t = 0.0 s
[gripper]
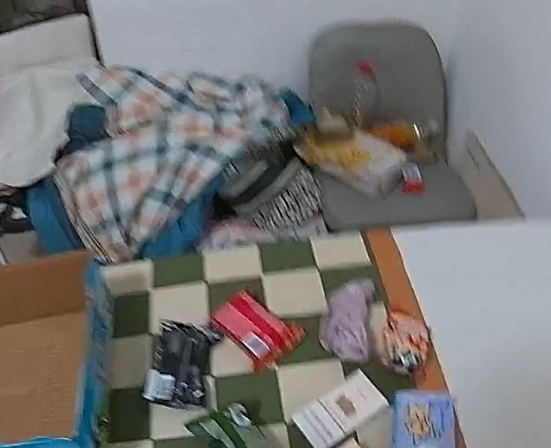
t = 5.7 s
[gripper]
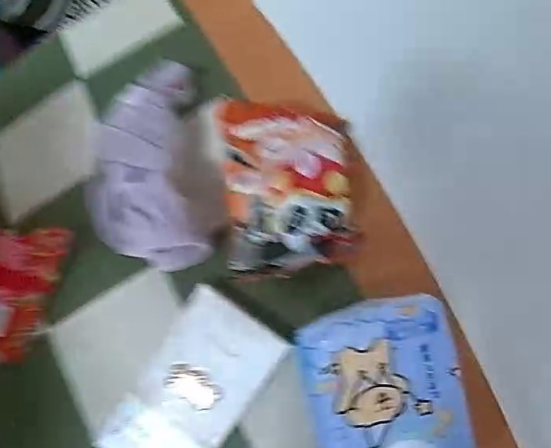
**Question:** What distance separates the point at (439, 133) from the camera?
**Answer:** About 9.8 inches

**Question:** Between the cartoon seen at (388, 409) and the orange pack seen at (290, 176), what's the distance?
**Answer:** About 4.1 inches

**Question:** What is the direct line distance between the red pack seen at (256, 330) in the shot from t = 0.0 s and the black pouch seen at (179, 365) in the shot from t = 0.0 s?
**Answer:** About 4.2 inches

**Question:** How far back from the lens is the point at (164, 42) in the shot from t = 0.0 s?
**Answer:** About 49.7 inches

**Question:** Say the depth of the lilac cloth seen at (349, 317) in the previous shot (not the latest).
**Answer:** About 23.4 inches

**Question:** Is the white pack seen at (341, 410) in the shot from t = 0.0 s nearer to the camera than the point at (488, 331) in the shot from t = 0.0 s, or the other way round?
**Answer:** The white pack seen at (341, 410) in the shot from t = 0.0 s

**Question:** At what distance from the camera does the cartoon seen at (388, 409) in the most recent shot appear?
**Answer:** About 7.2 inches

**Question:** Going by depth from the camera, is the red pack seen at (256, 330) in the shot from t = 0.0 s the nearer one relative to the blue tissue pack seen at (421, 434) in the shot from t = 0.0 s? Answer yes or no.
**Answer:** No

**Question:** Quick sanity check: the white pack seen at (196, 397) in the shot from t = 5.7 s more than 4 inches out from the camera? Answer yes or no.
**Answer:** Yes

